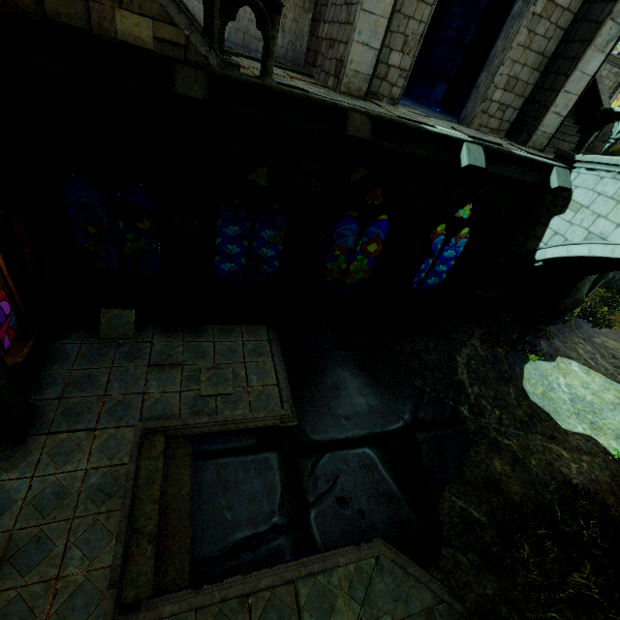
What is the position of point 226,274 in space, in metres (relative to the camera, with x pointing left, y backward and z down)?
(2.56, -9.45, -1.08)

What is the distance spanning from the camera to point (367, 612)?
5.29 meters

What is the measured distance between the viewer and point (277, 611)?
5.03 metres

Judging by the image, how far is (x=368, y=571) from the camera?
5.74 metres

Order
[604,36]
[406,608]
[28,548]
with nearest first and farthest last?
[28,548] < [406,608] < [604,36]

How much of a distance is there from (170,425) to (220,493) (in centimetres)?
178

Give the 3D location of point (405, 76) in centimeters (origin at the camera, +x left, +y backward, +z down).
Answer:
(-267, -868, -655)

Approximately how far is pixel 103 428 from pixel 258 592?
4293 mm

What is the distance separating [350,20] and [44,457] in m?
11.1

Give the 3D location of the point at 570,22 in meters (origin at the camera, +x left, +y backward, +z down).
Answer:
(-7.37, -8.79, -8.14)

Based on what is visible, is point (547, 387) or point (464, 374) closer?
point (464, 374)

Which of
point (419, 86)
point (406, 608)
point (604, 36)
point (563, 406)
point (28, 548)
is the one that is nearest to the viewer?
point (28, 548)

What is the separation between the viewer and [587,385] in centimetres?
1152

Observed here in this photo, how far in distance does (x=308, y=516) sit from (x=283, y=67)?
11560mm

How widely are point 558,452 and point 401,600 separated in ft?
21.6

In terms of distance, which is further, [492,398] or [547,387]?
[547,387]

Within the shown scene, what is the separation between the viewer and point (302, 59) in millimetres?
9969

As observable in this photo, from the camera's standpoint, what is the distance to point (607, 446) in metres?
9.40

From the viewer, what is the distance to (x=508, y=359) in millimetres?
11453

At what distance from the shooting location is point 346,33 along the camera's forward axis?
7.20m

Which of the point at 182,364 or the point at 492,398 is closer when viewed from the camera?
the point at 182,364

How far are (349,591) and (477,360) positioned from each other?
8.02m

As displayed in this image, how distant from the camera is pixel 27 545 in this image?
4910 mm
